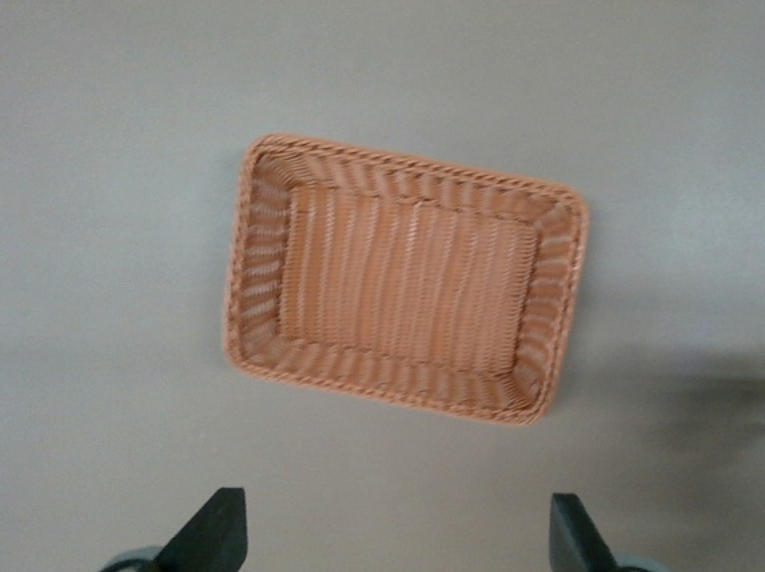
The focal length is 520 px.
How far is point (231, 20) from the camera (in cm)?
54.4
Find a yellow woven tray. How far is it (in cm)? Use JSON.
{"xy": [398, 279], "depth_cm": 57.3}
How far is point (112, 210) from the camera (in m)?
0.576
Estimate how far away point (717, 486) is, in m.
0.602
